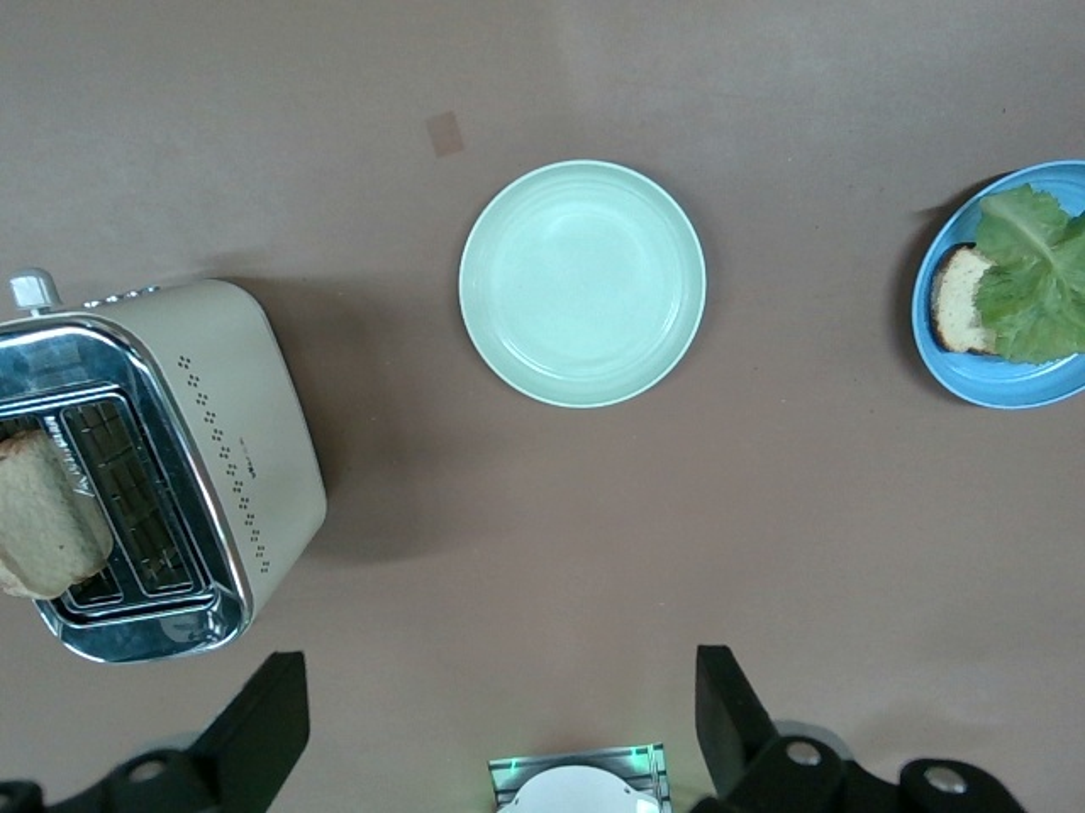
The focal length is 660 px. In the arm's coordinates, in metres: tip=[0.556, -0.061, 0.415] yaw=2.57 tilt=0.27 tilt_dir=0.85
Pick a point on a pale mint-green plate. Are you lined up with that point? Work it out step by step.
Pale mint-green plate: pixel (582, 270)
Going straight down, the gripper lands at: (553, 318)
Error right in the image ≈ 0.025 m
Error up in the image ≈ 0.040 m
Image right, in the arm's axes = (cos(yaw), sin(yaw)) = (cos(2.57), sin(2.57)) = (-0.841, 0.541)
Image up, in the arm's axes = (-sin(yaw), cos(yaw)) = (-0.541, -0.841)
Move = error right * image right + error up * image up = 0.025 * (-0.841, 0.541) + 0.040 * (-0.541, -0.841) = (-0.043, -0.020) m
New position = tip + move = (0.556, -0.061) + (-0.043, -0.020) = (0.513, -0.081) m
Distance to move = sqrt((-0.043)^2 + (-0.020)^2) = 0.047 m
Lined up (within 0.02 m)? 0.047 >= 0.02, so no
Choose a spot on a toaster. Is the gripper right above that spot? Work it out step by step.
Toaster: pixel (160, 390)
Going straight down, the gripper lands at: (553, 318)
Error right in the image ≈ -0.238 m
Error up in the image ≈ -0.005 m
Image right, in the arm's axes = (cos(yaw), sin(yaw)) = (cos(2.57), sin(2.57)) = (-0.841, 0.541)
Image up, in the arm's axes = (-sin(yaw), cos(yaw)) = (-0.541, -0.841)
Move = error right * image right + error up * image up = -0.238 * (-0.841, 0.541) + (-0.005) * (-0.541, -0.841) = (0.203, -0.125) m
New position = tip + move = (0.556, -0.061) + (0.203, -0.125) = (0.759, -0.186) m
Distance to move = sqrt(0.203^2 + (-0.125)^2) = 0.238 m
Lined up (within 0.02 m)? 0.238 >= 0.02, so no
